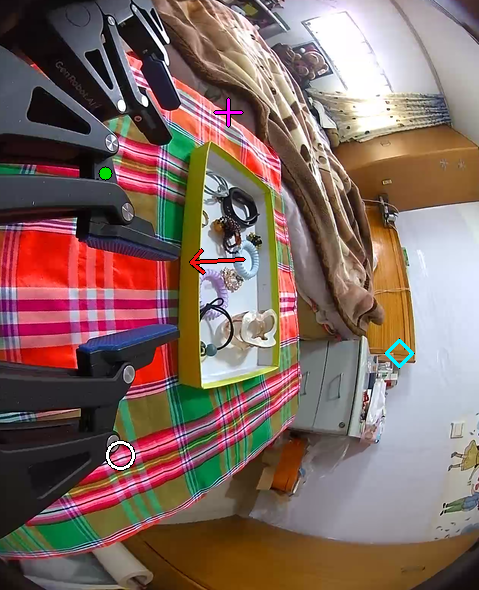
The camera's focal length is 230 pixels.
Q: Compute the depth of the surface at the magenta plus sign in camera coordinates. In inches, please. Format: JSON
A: {"result_in": 17.8}
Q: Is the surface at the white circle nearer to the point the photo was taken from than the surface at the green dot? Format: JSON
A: {"result": false}
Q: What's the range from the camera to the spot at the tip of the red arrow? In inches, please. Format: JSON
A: {"result_in": 8.6}
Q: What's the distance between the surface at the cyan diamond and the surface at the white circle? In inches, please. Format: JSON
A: {"result_in": 52.2}
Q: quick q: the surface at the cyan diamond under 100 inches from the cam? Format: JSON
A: {"result": true}
